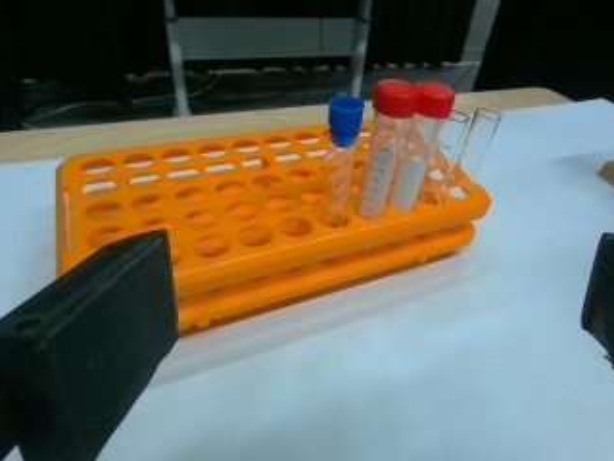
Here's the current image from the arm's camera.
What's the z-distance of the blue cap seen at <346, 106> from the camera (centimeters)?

The blue cap seen at <346, 106> sits 19.2 cm from the camera.

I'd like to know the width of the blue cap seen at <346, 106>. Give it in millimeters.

The breadth of the blue cap seen at <346, 106> is about 15 mm.

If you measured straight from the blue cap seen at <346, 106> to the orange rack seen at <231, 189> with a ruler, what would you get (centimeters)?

distance from the blue cap seen at <346, 106> to the orange rack seen at <231, 189> is roughly 9.6 cm

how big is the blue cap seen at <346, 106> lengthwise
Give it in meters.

In real life, the blue cap seen at <346, 106> is about 0.023 m long.

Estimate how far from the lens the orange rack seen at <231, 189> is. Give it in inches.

The range from the camera to the orange rack seen at <231, 189> is 9.9 in.

